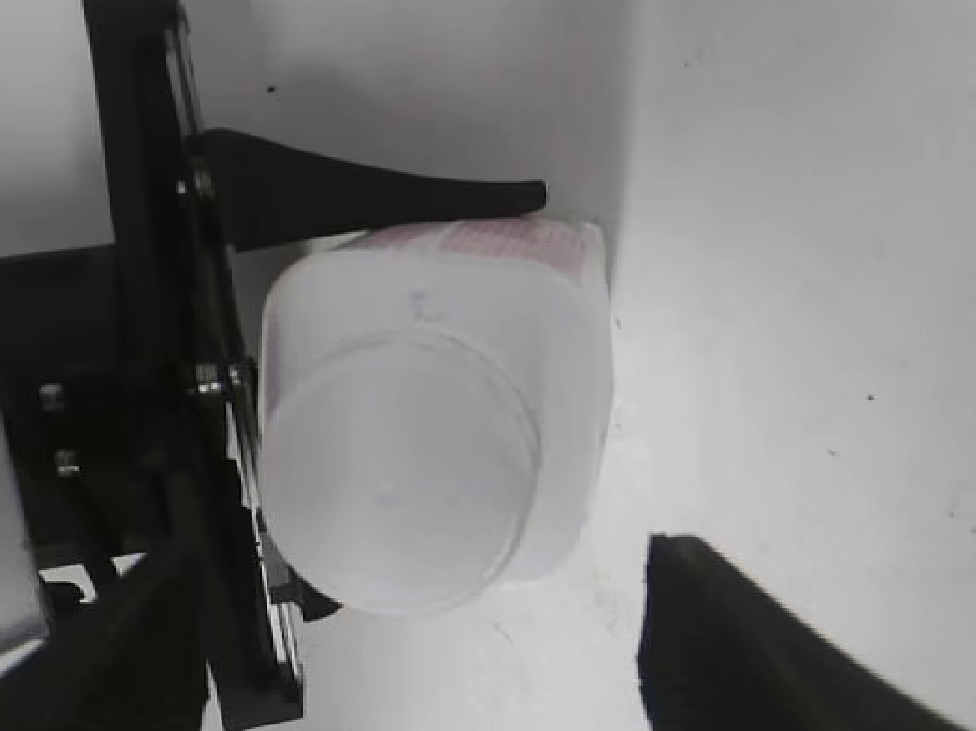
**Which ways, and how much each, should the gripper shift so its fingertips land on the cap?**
left 0.3 centimeters, up 1.6 centimeters and forward 0.8 centimeters

